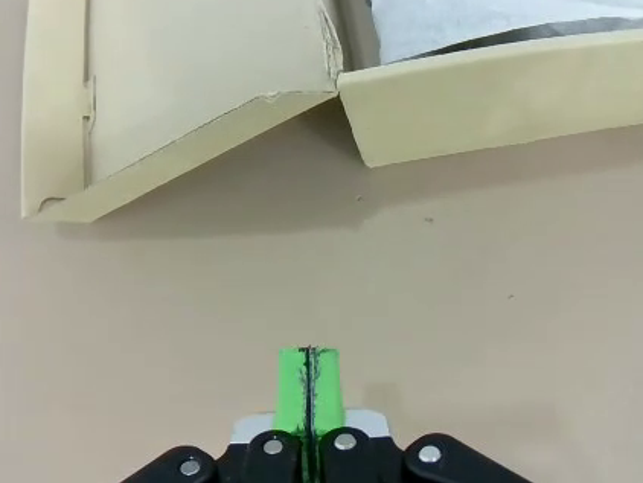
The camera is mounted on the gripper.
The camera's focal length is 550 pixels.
distance from camera to the surface at (115, 90)? Round it. Reply in plain English.
=> In camera coordinates, the surface at (115, 90) has a depth of 32cm.
Who's farther from the camera here, the surface at (247, 171) or the surface at (383, 444)? Reply in plain English.
=> Of the surface at (247, 171) and the surface at (383, 444), the one farther from the camera is the surface at (247, 171).
How far away does the surface at (119, 471) sit from the point where this was shot? Round it. Reply in plain English.
=> Seen from the camera, the surface at (119, 471) lies at a depth of 31cm.
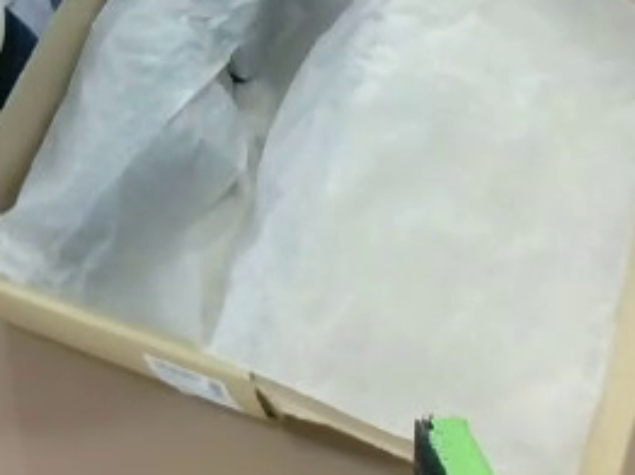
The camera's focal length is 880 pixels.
distance from camera to the surface at (309, 102)? Round it. Reply in plain English.
=> In camera coordinates, the surface at (309, 102) has a depth of 51cm.
How far away does the surface at (352, 54) sit from the point where this was shot? Round it. Reply in plain English.
=> Seen from the camera, the surface at (352, 54) lies at a depth of 50cm.
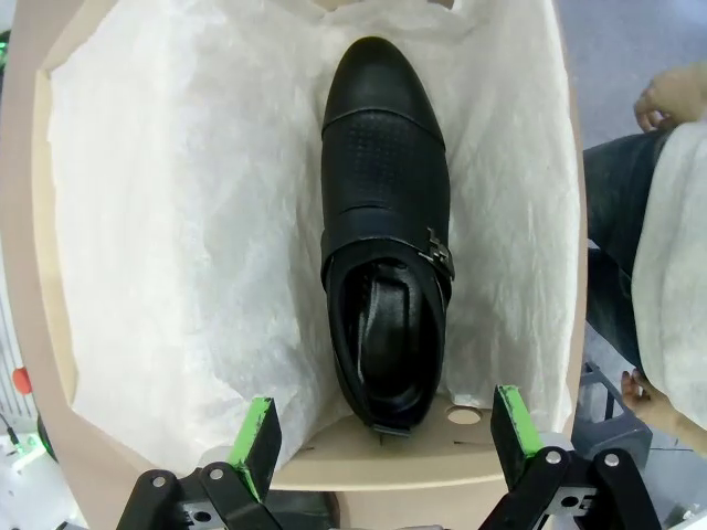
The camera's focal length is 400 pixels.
distance from camera to the surface at (313, 348)? Round it. Reply in plain English.
=> In camera coordinates, the surface at (313, 348) has a depth of 27cm.
How far away does the surface at (217, 210) sit from the point where this was shot? Round it. Reply in plain English.
=> Seen from the camera, the surface at (217, 210) lies at a depth of 20cm.
